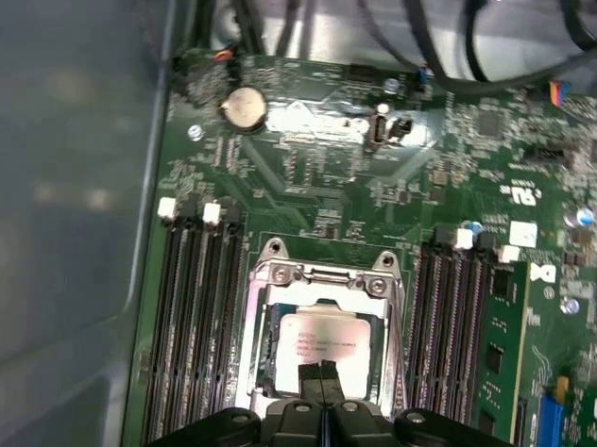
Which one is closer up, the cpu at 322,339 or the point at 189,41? Between the point at 189,41 and the cpu at 322,339, the nearer to the camera turns out to be the cpu at 322,339.
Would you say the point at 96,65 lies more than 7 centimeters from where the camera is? yes
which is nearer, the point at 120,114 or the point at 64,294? Between the point at 64,294 and the point at 120,114, the nearer to the camera turns out to be the point at 64,294.
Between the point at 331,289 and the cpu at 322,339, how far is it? The distance of the cpu at 322,339 from the point at 331,289 is about 2.4 centimeters.
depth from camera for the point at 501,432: The point at 501,432 has a depth from the camera of 15.4 centimeters.
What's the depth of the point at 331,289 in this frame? The camera is separated from the point at 331,289 by 17.8 centimeters.
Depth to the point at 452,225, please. The camera depth at the point at 452,225 is 18.5 centimeters.
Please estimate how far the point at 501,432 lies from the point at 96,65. In the real scene, the point at 501,432 and the point at 96,65 are separated by 21.1 centimeters, point to point.
